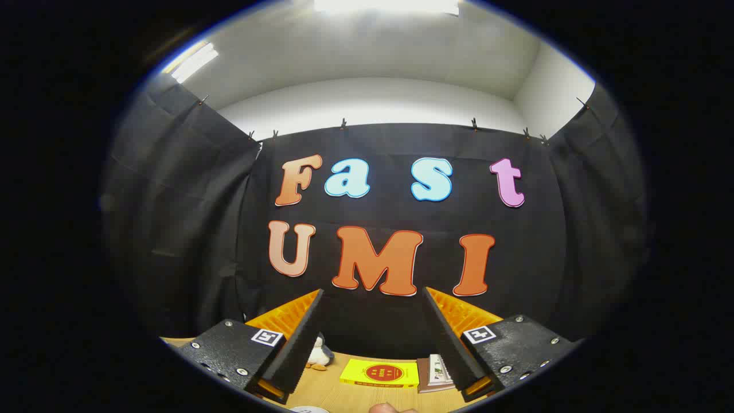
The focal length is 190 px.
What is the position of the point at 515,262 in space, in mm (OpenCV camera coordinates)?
(574, 225, 581)

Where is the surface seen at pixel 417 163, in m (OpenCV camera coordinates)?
(0.195, -0.255, 0.785)

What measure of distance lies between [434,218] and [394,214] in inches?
6.27

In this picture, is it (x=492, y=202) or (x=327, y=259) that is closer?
(x=492, y=202)

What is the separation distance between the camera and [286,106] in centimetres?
141.2

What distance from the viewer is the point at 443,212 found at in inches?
27.82

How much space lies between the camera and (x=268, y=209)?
37.91 inches

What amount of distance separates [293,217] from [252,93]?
2.38 meters

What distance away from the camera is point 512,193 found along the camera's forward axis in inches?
25.55

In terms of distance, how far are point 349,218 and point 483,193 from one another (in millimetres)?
580

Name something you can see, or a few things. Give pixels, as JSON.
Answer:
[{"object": "light wooden table", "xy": [332, 393]}, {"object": "flat yellow box", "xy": [379, 374]}, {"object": "small booklet", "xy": [437, 371]}, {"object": "small penguin toy", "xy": [318, 354]}]

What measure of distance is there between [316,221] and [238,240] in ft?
1.95

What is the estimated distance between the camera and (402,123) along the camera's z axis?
878mm

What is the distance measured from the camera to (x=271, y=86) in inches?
60.36

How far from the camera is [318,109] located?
1313 millimetres

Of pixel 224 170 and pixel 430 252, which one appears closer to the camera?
pixel 430 252

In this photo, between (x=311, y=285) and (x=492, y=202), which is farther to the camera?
(x=311, y=285)

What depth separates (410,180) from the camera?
77.5 centimetres
